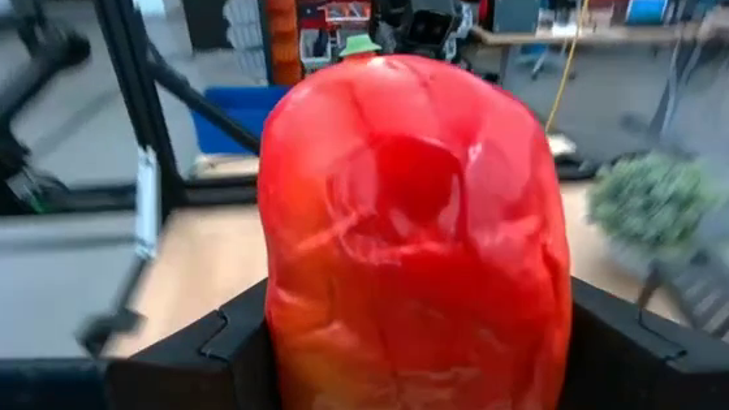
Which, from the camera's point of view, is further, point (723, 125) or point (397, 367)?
point (723, 125)

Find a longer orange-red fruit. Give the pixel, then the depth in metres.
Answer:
(413, 227), 0.070 metres

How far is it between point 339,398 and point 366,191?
0.037m

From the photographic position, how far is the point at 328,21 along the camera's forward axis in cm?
215.5

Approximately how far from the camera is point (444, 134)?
0.072 m

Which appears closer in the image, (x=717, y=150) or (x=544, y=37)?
(x=544, y=37)

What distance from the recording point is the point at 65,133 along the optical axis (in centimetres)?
272.0

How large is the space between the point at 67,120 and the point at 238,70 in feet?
4.197

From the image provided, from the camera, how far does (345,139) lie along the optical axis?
2.88 inches

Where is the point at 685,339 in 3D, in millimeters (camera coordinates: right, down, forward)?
(48, 20, 62)

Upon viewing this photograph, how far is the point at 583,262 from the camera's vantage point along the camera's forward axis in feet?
1.826

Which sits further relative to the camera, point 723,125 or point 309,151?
point 723,125

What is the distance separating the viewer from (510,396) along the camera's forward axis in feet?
0.242

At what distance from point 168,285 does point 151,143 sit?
0.208m

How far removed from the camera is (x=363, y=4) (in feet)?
7.043

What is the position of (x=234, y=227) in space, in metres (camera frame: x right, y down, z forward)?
(-0.195, 0.033, 0.633)

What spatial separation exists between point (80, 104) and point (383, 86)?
3869 mm

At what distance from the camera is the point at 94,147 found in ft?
8.263
